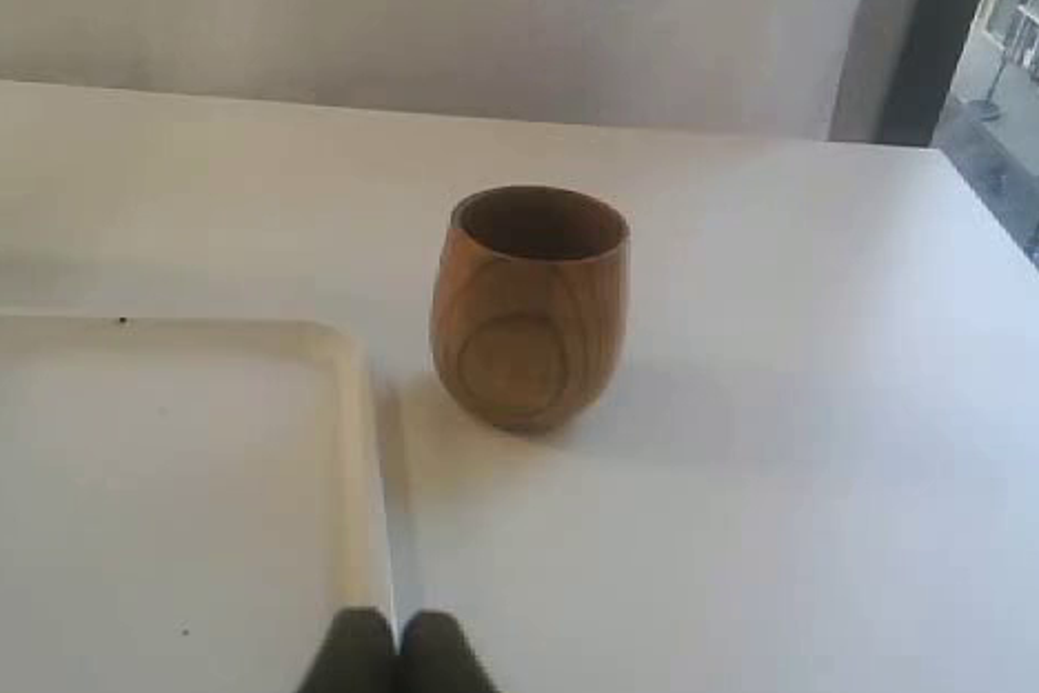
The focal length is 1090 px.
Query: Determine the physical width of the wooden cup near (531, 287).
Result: 75 millimetres
